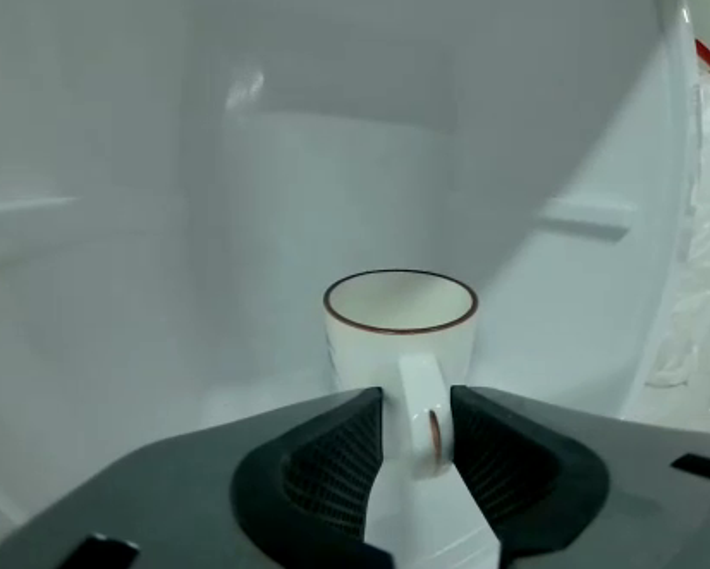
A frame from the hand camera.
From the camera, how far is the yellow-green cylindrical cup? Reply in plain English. This photo doesn't show any yellow-green cylindrical cup.
Locate the white ceramic cup and estimate the distance from the camera (centimeters). <399, 336>, 10.3 centimeters
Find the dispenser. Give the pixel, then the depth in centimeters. I don't see the dispenser anywhere in the frame.
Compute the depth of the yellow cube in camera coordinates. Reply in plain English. I can't spot any yellow cube.
Estimate the distance from the camera to the spot at <595, 298>. Reply in plain English. That's 10.0 centimeters.
Find out if the spot at <593, 193> is farther than 21 centimeters from the camera no
